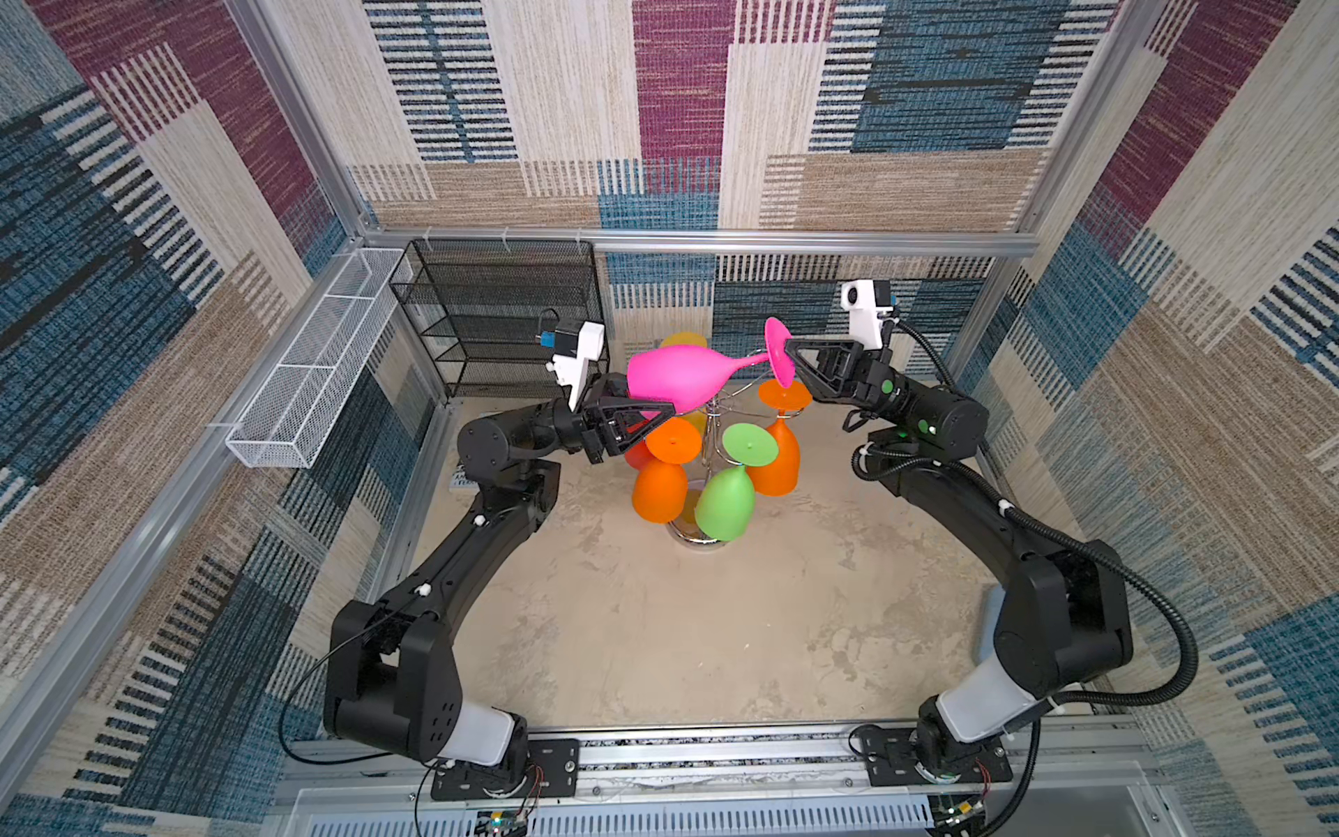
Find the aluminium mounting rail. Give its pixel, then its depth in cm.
(639, 782), 74.1 cm
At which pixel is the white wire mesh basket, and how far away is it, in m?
(286, 425), 0.713 m
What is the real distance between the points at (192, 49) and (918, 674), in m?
1.287
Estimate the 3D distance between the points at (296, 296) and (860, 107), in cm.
91.4
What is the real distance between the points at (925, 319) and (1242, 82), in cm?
57.6
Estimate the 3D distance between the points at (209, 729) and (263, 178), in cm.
72.4
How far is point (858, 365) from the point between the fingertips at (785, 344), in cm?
8.3
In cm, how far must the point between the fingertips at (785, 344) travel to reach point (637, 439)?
19.3
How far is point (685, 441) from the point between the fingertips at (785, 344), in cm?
19.3
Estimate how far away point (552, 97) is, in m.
0.795
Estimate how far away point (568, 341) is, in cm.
53.1
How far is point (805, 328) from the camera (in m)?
1.176
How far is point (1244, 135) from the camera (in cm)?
60.7
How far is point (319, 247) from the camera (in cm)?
86.4
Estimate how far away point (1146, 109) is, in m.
0.742
